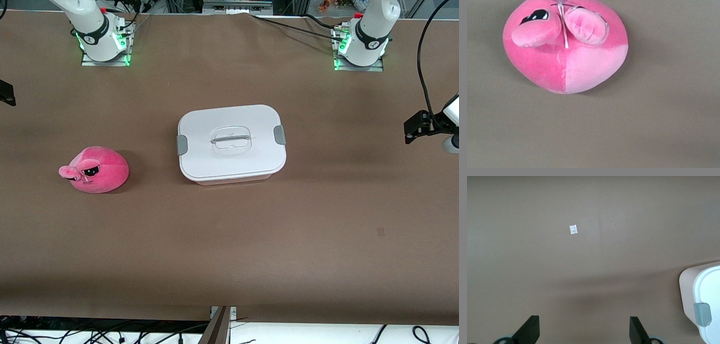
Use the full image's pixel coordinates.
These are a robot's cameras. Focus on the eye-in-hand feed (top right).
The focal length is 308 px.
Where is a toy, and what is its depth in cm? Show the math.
Location: (567, 50)
Edge pixels: (516, 8), (613, 73)
Apparent span = √((613 − 516)² + (73 − 8)²) = 117 px
True span ≈ 16.8 cm
Distance = focal length × true span / apparent span = 308 × 16.8 / 117 = 44.2 cm
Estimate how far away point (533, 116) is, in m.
0.588
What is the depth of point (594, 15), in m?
0.367
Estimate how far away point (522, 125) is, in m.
0.594
